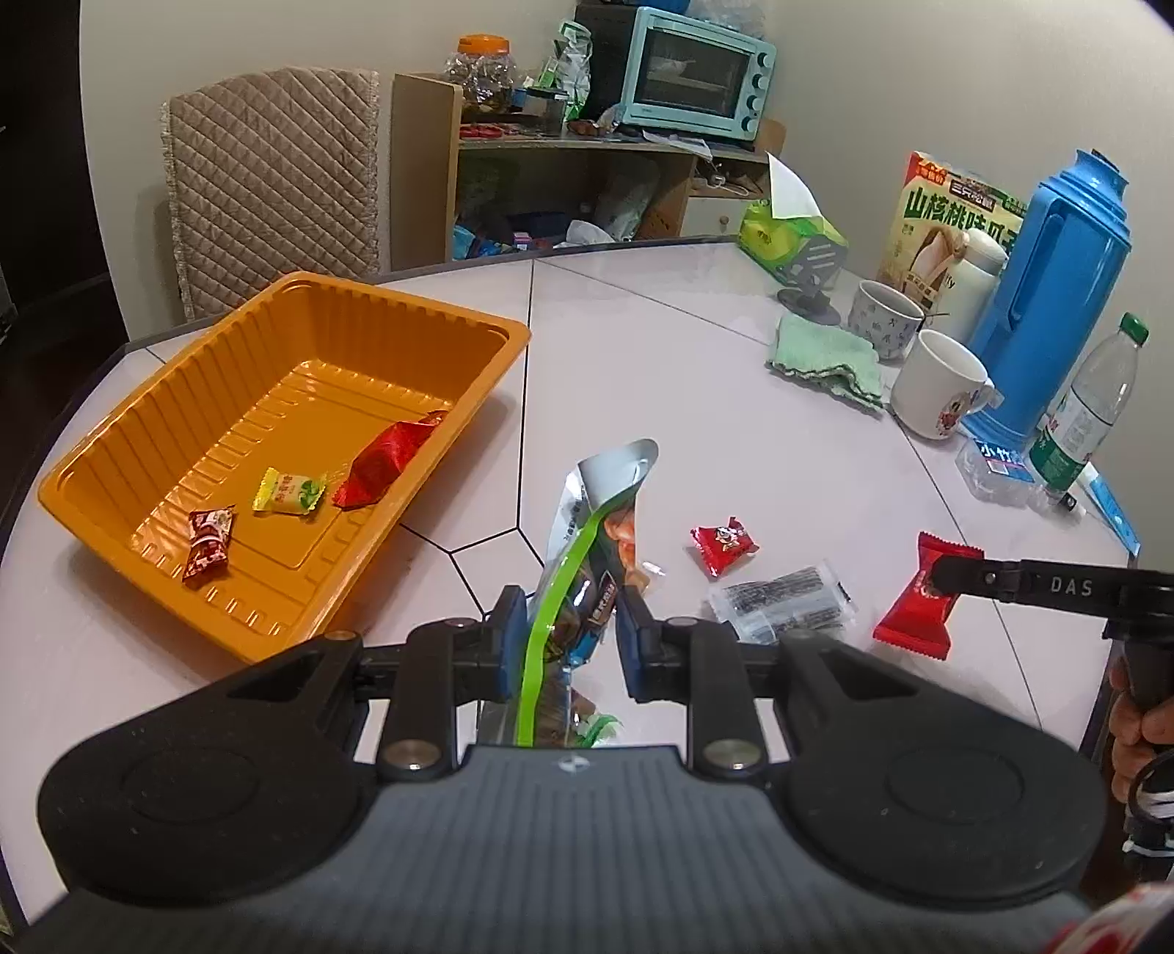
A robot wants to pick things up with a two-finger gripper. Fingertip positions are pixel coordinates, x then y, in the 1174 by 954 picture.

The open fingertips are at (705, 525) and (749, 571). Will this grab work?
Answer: Yes

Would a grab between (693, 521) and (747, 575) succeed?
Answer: Yes

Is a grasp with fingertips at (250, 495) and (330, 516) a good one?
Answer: Yes

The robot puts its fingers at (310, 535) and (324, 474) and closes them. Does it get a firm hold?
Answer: Yes

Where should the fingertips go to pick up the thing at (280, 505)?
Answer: [[255, 485], [334, 514]]

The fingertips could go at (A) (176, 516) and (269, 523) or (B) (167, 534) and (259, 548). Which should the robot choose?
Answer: B

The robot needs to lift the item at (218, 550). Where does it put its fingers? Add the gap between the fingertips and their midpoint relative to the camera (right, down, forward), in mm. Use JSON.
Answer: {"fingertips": [[183, 555], [243, 547]], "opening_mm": 42, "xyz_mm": [-212, 51, 269]}

